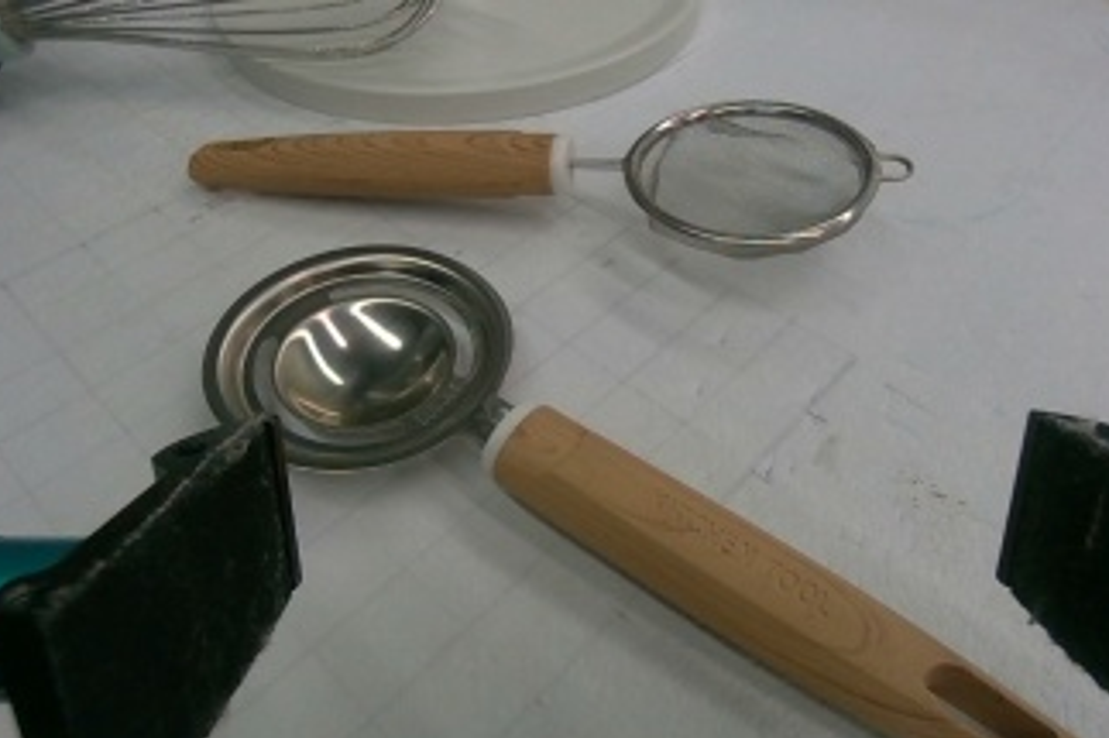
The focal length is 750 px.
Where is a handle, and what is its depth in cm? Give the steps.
Location: (787, 609)
Opposite edges: (759, 661), (818, 568)
Size in pixels = sqrt((818 - 759)^2 + (661 - 568)^2) = 110 px
True size: about 2.0 cm
Distance from the camera = focal length * true size / size in pixels = 750 * 2.0 / 110 = 13.6 cm
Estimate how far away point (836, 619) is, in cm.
12.8
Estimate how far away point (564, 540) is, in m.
0.157
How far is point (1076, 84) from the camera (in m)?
0.265
